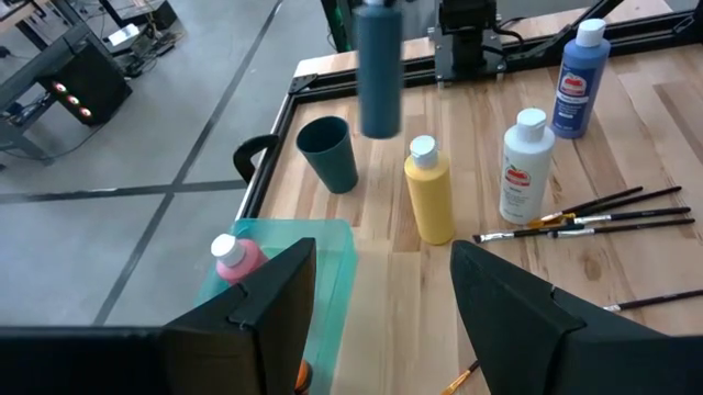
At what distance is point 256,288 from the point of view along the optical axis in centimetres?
7.3

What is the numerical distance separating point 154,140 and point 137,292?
1.308 meters

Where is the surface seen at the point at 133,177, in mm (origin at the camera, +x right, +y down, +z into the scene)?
(-1461, -155, 2341)

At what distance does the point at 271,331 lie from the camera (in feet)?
0.218

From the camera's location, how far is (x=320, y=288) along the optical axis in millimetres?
489

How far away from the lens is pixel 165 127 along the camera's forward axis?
2.645 m

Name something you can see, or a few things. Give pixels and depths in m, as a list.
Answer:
- grey-blue paint bottle (381,68): 0.362 m
- dark round cup (331,155): 0.507 m

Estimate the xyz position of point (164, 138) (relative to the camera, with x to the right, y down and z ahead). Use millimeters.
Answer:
(-1365, -445, 2545)

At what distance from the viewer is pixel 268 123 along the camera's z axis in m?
2.304

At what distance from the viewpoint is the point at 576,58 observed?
1.438 feet

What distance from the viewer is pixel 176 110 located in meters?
2.772

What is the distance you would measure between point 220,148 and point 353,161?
193.3cm

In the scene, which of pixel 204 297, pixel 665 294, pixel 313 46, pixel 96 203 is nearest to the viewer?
pixel 665 294

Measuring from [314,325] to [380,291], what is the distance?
0.095 metres

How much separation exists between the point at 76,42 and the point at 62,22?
41.9 centimetres

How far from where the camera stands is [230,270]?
363 millimetres

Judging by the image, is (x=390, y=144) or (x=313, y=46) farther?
(x=313, y=46)
